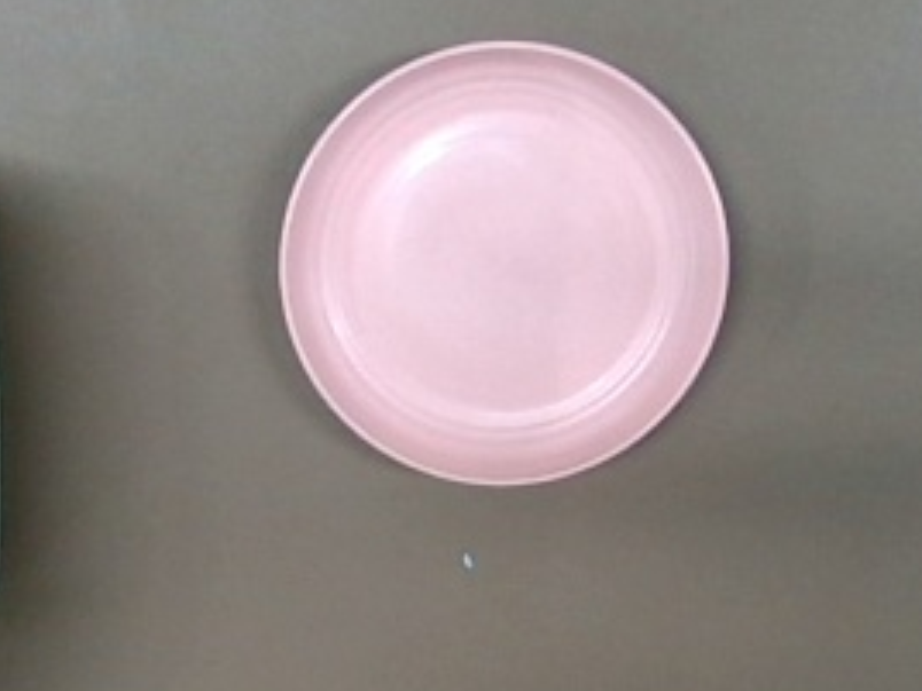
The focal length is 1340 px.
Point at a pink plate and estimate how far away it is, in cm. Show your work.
Pixel: (500, 266)
Opposite edges: (280, 264), (731, 264)
Apparent size = 731 − 280 = 451 px
Actual size ≈ 20.3 cm
Depth = focal length × actual size / apparent size = 1340 × 20.3 / 451 = 60.3 cm
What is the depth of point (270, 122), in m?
0.605
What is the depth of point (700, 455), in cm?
62.9
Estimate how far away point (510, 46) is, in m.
0.581
